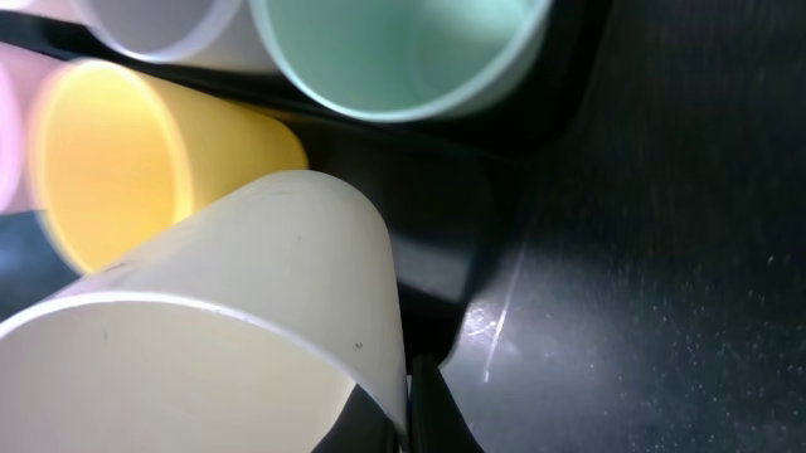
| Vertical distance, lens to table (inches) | 6.9 |
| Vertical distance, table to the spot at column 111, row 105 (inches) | 3.0 |
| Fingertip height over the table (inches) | 3.6 |
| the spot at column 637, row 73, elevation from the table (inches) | 0.0 |
